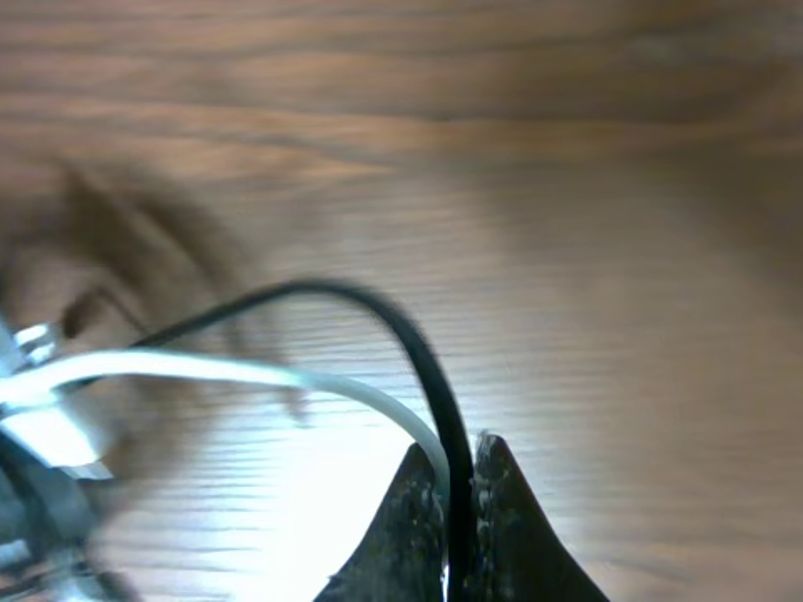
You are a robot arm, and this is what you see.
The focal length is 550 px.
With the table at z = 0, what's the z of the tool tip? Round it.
about 0.13 meters

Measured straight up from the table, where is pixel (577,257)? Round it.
about 0.00 meters

